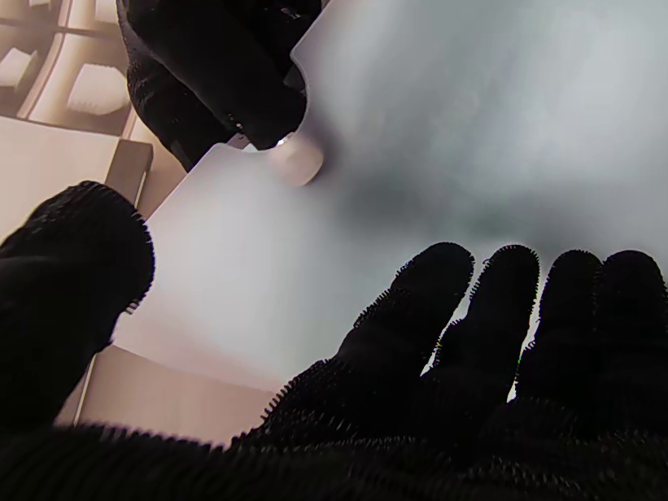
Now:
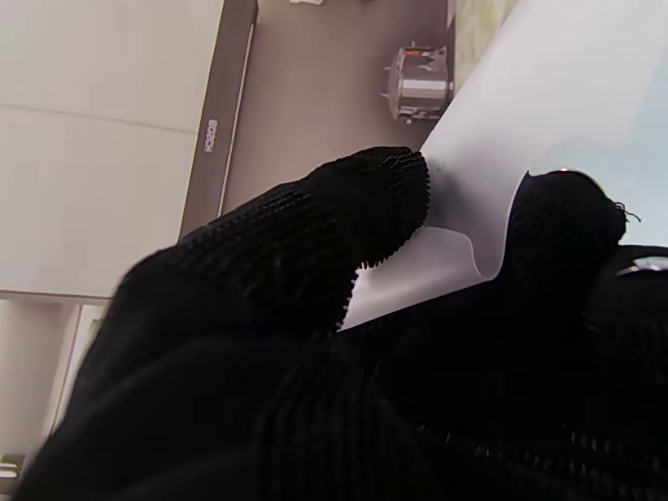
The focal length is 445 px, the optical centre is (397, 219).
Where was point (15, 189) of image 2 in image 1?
out of view
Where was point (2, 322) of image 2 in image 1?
out of view
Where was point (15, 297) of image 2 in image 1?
out of view
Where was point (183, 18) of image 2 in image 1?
[65, 171]
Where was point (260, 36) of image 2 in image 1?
[151, 186]
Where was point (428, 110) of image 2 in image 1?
hidden
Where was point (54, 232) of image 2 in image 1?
out of view
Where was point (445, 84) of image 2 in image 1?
hidden
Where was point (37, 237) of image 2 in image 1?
out of view
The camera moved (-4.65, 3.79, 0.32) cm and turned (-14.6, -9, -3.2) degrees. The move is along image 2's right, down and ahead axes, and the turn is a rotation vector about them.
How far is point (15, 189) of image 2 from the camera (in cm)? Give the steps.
Same point in image 1: out of view, so can't triangulate
Estimated depth ≈ 55.6 cm
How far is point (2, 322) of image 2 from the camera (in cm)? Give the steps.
Same point in image 1: out of view, so can't triangulate
Estimated depth ≈ 54.0 cm
